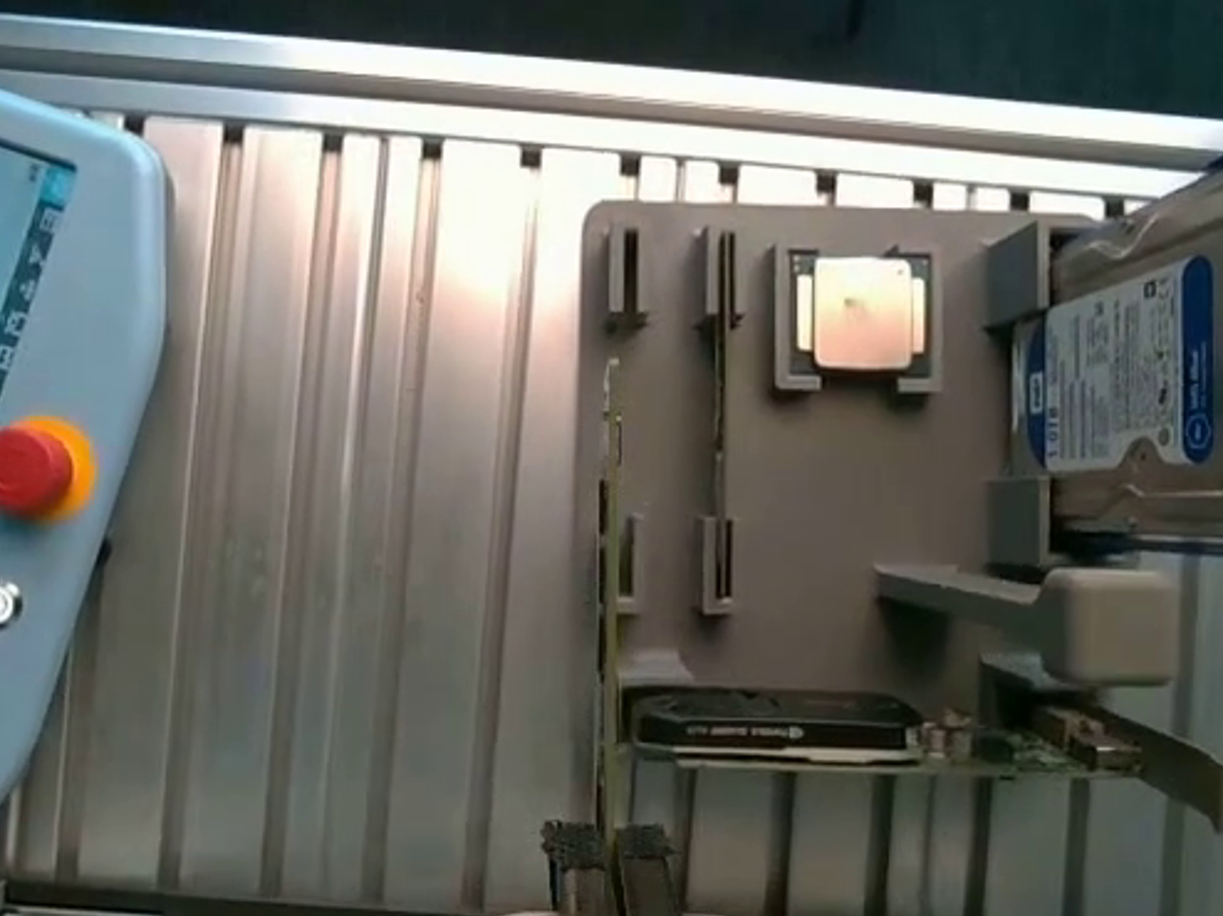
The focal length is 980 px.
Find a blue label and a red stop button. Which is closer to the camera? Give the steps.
Blue label: at (1199, 273), depth: about 27.2 cm
Red stop button: at (23, 466), depth: about 32.1 cm
Depths: 27.2 < 32.1
Closer: blue label
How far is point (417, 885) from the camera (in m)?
0.375
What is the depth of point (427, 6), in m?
1.243
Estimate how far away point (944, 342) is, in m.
0.385
